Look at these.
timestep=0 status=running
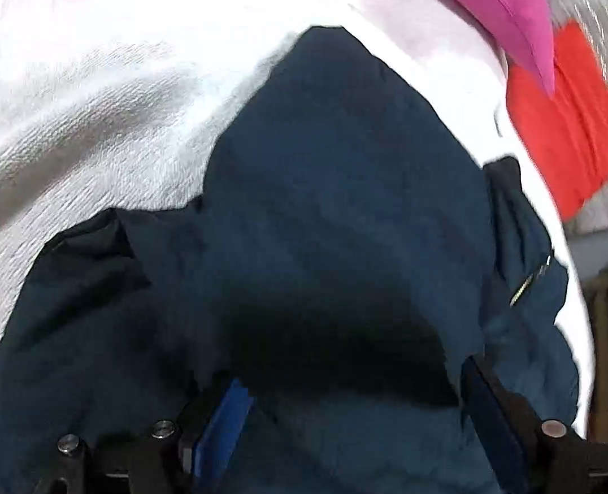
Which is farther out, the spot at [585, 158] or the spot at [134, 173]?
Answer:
Probably the spot at [585, 158].
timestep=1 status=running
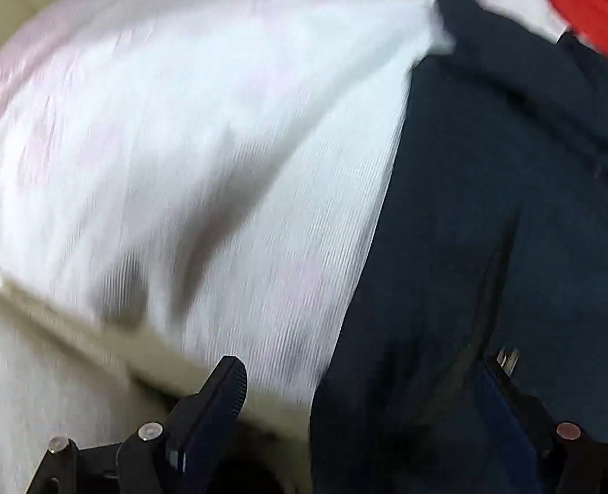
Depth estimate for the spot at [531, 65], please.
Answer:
Close to 18.9 cm.
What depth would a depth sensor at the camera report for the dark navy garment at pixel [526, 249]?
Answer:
Approximately 15.7 cm.
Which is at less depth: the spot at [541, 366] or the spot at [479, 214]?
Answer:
Looks like the spot at [541, 366].
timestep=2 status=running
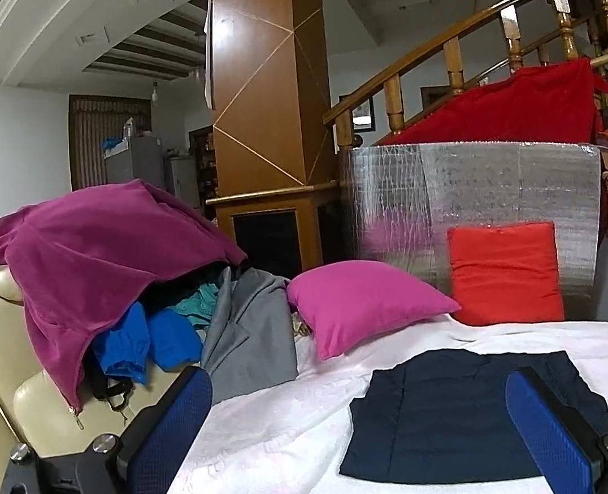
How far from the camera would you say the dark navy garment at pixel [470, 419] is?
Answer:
Its depth is about 48.2 cm.
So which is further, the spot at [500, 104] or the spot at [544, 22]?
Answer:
Looks like the spot at [544, 22].
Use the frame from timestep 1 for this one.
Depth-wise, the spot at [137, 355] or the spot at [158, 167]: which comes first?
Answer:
The spot at [137, 355], by the look of it.
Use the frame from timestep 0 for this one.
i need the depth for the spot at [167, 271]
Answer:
That's 9.9 cm.
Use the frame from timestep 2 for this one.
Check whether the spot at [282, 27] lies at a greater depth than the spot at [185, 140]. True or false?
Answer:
false
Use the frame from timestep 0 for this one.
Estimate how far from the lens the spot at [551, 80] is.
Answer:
The spot at [551, 80] sits about 35.3 cm away.
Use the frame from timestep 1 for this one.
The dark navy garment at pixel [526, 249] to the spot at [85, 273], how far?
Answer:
Around 22.4 cm, point to point.
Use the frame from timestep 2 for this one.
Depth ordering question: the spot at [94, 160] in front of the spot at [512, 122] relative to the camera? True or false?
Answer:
false
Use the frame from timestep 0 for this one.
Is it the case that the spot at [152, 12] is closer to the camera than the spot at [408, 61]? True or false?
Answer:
true
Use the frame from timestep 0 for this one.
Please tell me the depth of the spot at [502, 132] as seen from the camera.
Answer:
About 46.1 cm from the camera.
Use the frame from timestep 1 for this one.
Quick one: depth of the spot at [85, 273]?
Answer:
About 14.2 cm.
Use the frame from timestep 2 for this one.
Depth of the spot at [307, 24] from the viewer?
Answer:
About 117.5 cm from the camera.
